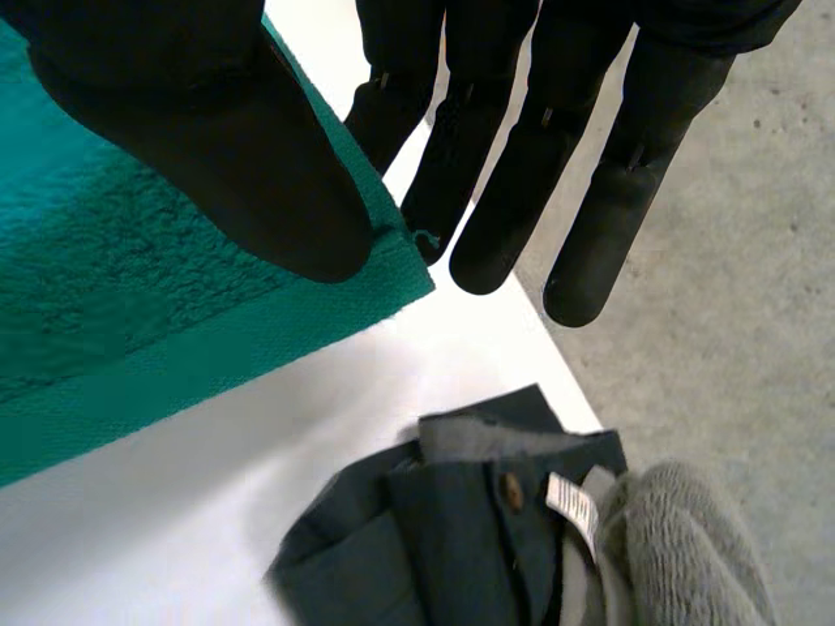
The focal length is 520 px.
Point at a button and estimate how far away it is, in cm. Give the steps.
Location: (512, 488)
Edges: (506, 473), (519, 511)
Apparent size = √((519 - 506)² + (511 - 473)²) = 40 px
Physical size ≈ 1.7 cm
Depth = focal length · physical size / apparent size = 520 · 1.7 / 40 = 22.1 cm
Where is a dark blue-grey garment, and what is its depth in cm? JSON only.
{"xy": [410, 540], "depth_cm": 21.4}
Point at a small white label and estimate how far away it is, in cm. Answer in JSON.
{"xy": [566, 498], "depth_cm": 25.5}
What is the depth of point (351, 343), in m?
0.289
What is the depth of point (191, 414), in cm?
19.4
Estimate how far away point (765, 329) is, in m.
0.499
